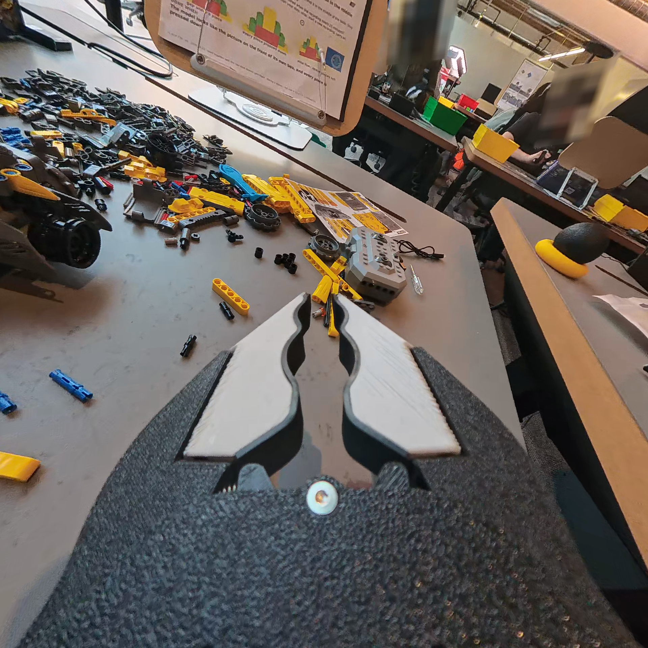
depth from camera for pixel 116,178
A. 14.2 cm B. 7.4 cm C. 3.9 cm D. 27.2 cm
D. 27.2 cm
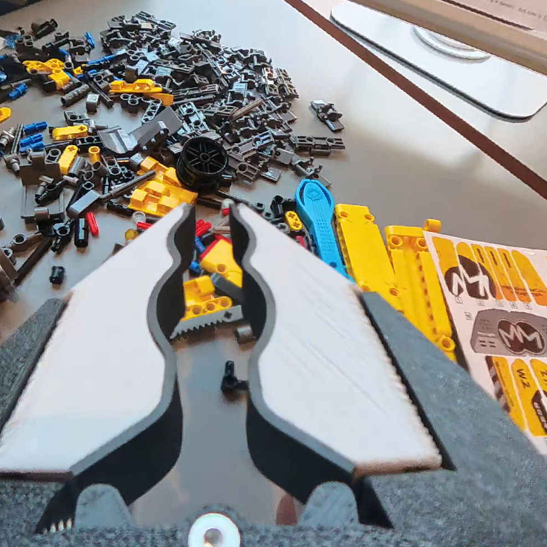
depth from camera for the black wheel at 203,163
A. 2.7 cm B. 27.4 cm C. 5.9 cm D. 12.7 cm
B. 27.4 cm
